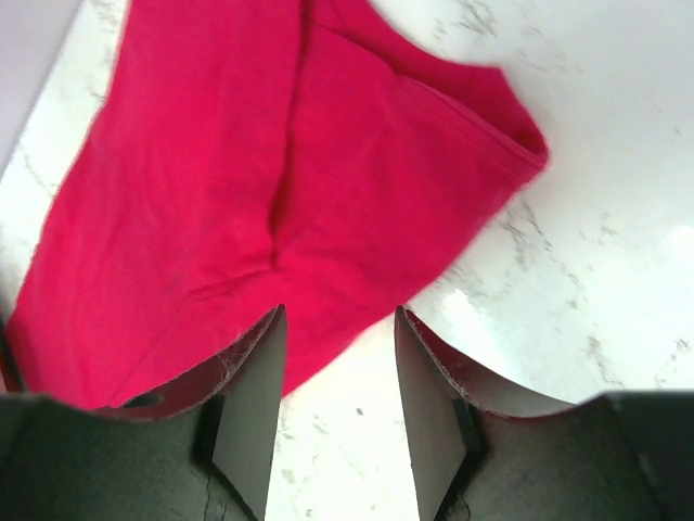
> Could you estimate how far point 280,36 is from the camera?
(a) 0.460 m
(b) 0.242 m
b
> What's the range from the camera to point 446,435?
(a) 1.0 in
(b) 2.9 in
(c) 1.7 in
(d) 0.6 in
b
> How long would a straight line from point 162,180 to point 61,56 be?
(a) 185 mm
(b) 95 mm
a
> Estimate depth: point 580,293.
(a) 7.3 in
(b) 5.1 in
a
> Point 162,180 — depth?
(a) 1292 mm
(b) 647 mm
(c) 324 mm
c
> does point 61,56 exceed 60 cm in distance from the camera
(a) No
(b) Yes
a
